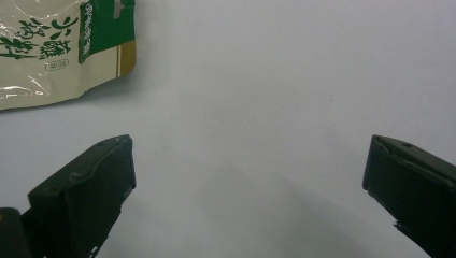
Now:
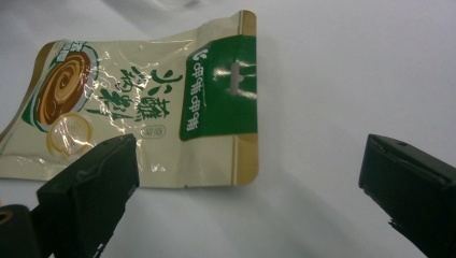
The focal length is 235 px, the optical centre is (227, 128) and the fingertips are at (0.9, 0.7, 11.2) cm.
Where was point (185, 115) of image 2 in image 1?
[81, 44]
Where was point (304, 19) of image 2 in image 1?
out of view
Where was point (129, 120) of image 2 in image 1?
[33, 59]
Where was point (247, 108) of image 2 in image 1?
[127, 24]
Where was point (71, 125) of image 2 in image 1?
out of view
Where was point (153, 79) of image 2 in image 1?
[54, 27]
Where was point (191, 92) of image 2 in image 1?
[85, 27]
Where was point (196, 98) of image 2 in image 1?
[88, 29]
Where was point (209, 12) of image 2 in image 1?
out of view
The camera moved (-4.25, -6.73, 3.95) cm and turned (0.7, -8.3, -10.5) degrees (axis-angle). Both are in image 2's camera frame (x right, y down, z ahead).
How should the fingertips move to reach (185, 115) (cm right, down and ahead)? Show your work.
In image 1: (81, 44)
Lens distortion: small
With the camera's turn undone = (81, 44) rotated by (-0.7, 8.3, 10.5) degrees = (141, 33)
Shift in y = 33 - 115 = -82 px
Pixels from centre = 33 - 128 = -95 px
Depth = (focal length * move down - pixels from centre * move ahead) / shift = (235 * (-6.73) - (-95) * 3.95) / (-82) = (-1581.55 - (-375.25)) / (-82) = -1206.3 / (-82) = 14.7 cm
Right of the camera = (x - centre x) * depth / focal length = (185 - 227) * 14.7 / 235 = -2.6 cm
Down from the camera = (y - centre y) * depth / focal length = (115 - 128) * 14.7 / 235 = -0.8 cm
Offset = (right, down, depth) - fingertips = (-2.6, -0.8, 14.7) - (0.9, 0.7, 11.2) = (-3.5, -1.5, 3.5) cm
Between the fingers? no
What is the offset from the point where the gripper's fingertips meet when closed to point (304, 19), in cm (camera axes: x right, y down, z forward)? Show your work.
In image 1: out of view, so can't triangulate
Estimated depth ≈ 20.8 cm
Right of the camera = (x - centre x) * depth / focal length = (304 - 227) * 20.8 / 235 = 6.8 cm
Down from the camera = (y - centre y) * depth / focal length = (19 - 128) * 20.8 / 235 = -9.6 cm
Offset = (right, down, depth) - fingertips = (6.8, -9.6, 20.8) - (0.9, 0.7, 11.2) = (5.9, -10.3, 9.6) cm
Between the fingers? no
